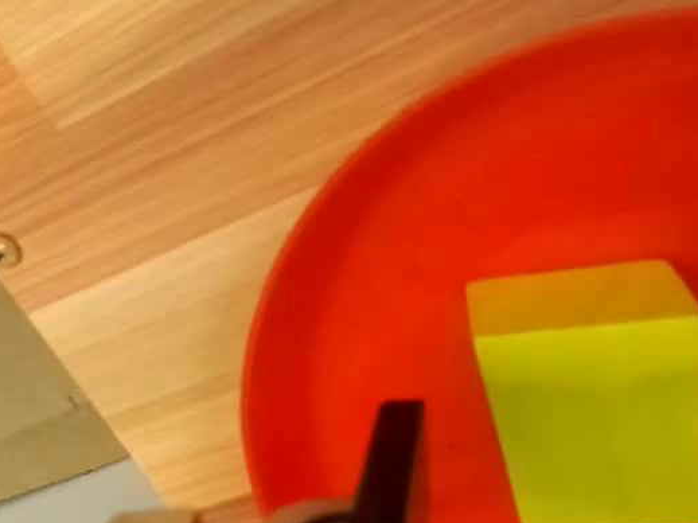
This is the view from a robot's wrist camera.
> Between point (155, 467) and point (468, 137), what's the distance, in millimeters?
119 millimeters
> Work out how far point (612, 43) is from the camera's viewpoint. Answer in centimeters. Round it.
16 centimeters
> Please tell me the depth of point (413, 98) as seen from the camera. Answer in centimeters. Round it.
18 centimeters
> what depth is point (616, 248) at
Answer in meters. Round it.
0.18 meters
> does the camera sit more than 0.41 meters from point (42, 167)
no
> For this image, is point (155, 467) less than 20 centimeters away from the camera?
no
